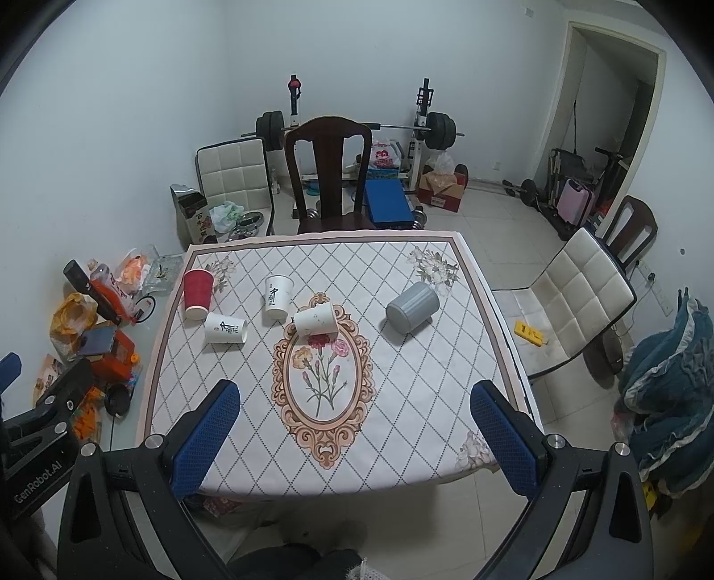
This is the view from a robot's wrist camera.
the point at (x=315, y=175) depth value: 233 cm
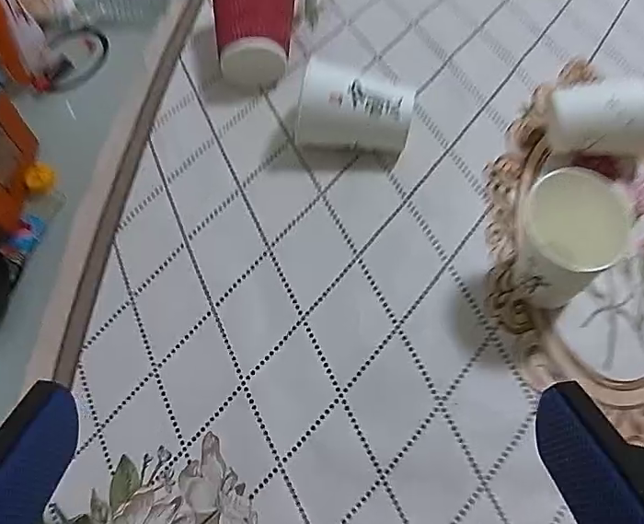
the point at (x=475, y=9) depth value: 55 cm
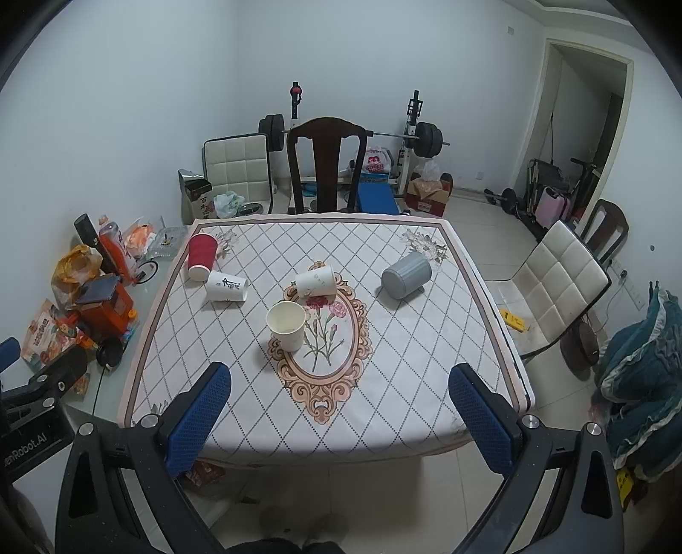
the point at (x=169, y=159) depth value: 94 cm
